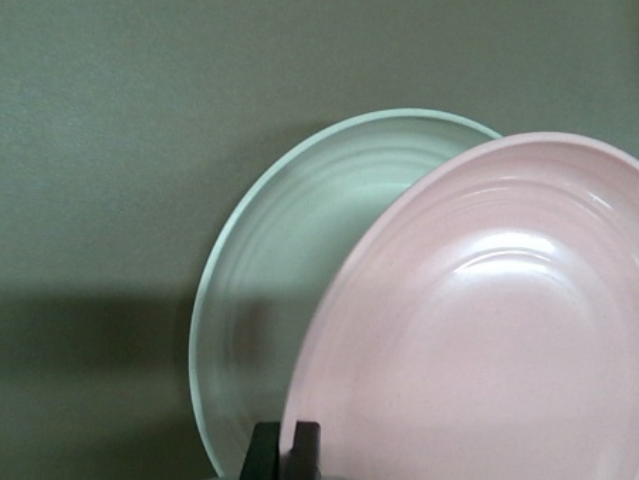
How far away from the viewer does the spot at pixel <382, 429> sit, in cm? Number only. 17.0
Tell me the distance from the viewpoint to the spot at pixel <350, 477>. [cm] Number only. 16.4
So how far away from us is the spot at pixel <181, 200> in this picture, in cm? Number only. 22.2
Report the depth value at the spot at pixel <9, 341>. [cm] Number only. 20.0
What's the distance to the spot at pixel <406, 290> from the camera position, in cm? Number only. 17.0
